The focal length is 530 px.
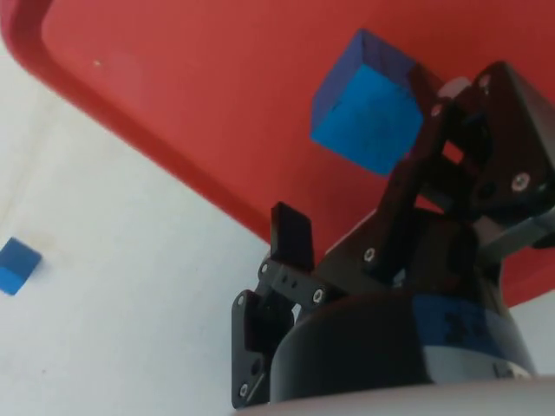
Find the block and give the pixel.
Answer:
[368,104]

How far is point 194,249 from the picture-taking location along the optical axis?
41.6 centimetres

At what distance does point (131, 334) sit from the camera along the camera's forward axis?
0.49m

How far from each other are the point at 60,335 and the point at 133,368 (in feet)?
0.25

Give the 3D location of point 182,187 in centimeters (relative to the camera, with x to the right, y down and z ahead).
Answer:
(-6.9, -2.1, 37.8)

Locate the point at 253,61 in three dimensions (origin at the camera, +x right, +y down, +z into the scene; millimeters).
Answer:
(-15, -92, 310)

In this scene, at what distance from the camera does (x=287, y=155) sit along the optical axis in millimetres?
350

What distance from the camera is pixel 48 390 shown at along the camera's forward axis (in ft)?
1.85

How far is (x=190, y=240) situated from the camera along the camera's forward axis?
0.41 metres

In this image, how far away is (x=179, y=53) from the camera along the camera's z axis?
0.31 meters

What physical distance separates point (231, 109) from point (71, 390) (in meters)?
0.39

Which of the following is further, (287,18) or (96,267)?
(96,267)

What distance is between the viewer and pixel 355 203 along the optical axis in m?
0.37

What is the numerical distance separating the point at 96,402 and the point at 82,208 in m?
0.27

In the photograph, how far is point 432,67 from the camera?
0.995 ft

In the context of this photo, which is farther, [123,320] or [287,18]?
[123,320]

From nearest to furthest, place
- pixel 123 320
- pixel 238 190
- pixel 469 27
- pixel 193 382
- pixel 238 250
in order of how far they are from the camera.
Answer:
pixel 469 27 < pixel 238 190 < pixel 238 250 < pixel 123 320 < pixel 193 382

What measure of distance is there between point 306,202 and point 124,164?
0.13 m
